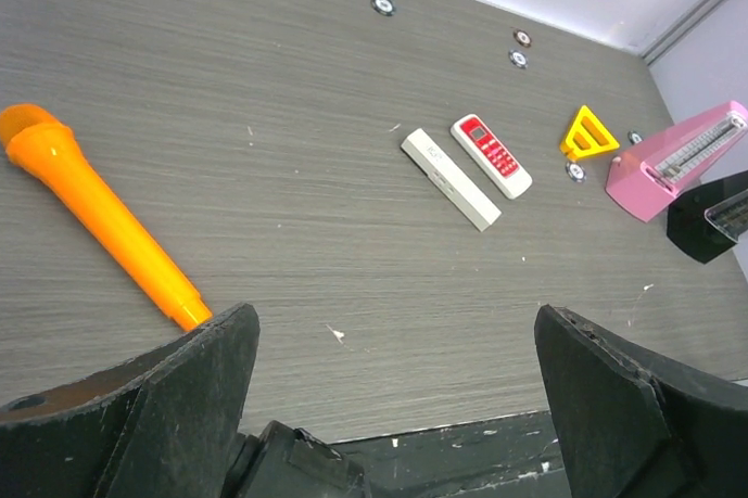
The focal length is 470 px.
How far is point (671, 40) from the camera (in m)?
1.028
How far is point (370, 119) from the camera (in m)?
0.605
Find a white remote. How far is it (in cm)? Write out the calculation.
Pixel: (476, 139)
Edge pixels: (460, 121), (523, 191)
Size in the image = √((523 - 460)² + (191 - 121)²) = 94 px
True size ≈ 13.2 cm
Distance = focal length · true size / size in the image = 470 · 13.2 / 94 = 66.0 cm
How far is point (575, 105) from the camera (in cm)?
84.2
